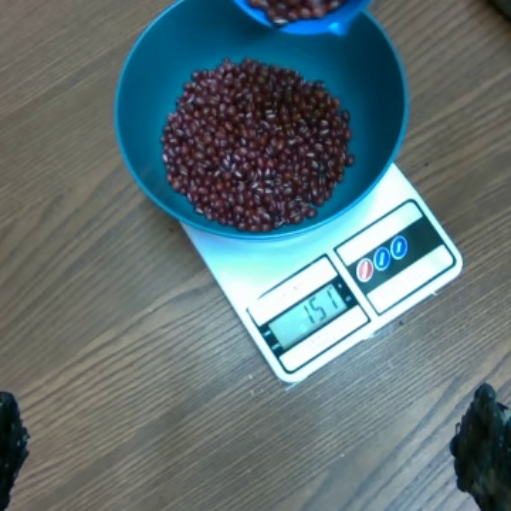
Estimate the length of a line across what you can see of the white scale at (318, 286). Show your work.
True span ≈ 15.2 cm
Edge pixels: (234, 308), (416, 192)
Span in the image = √((416 - 234)² + (308 - 192)²) = 216 px
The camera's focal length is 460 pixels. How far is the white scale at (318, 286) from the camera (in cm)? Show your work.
Distance from the camera = focal length · true span / span in the image = 460 · 15.2 / 216 = 32.4 cm
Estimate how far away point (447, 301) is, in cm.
32.7
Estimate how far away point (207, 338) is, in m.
0.33
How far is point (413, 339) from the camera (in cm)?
32.2
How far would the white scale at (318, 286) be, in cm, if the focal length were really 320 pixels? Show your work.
Distance from the camera = focal length · true span / span in the image = 320 · 15.2 / 216 = 22.5 cm
